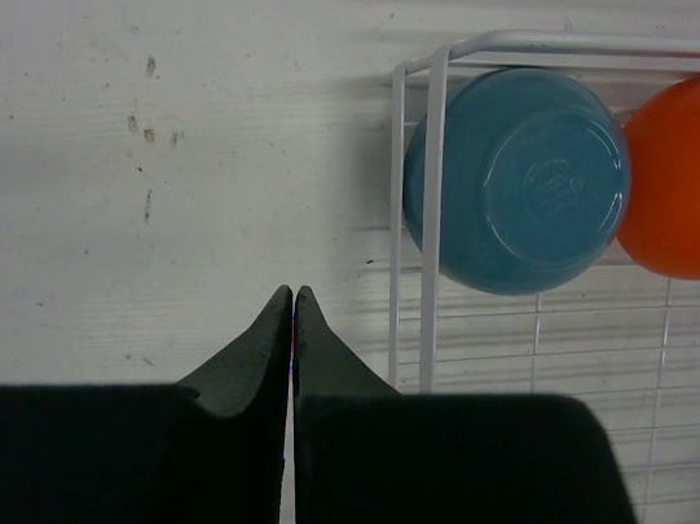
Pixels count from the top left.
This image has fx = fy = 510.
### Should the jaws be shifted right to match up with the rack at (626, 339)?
yes

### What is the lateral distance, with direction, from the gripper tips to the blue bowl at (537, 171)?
right: 4.2 inches

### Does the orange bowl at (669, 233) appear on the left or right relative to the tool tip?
right

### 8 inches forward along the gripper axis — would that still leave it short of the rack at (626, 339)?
no

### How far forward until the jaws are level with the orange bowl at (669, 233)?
about 3.5 inches

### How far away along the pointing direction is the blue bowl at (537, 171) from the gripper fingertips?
about 3.5 inches

